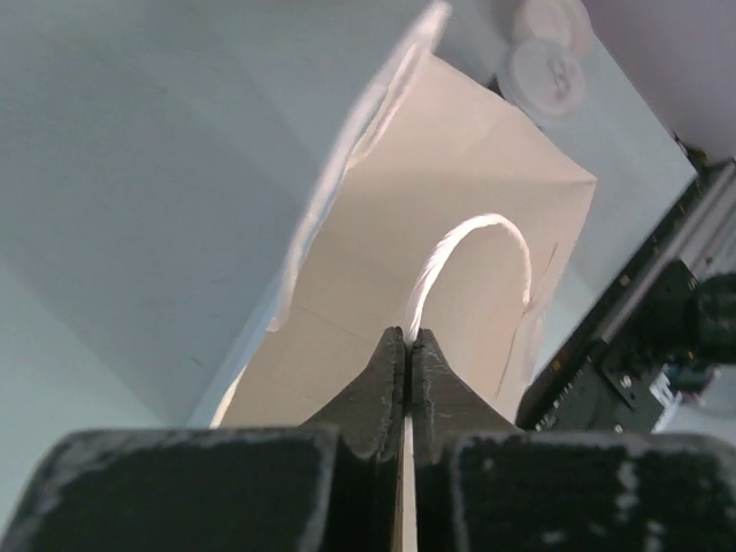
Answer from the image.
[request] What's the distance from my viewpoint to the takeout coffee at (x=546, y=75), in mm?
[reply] 451 millimetres.
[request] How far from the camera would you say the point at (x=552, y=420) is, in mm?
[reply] 499 millimetres.
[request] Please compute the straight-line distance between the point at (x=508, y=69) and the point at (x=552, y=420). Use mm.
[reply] 352 millimetres.
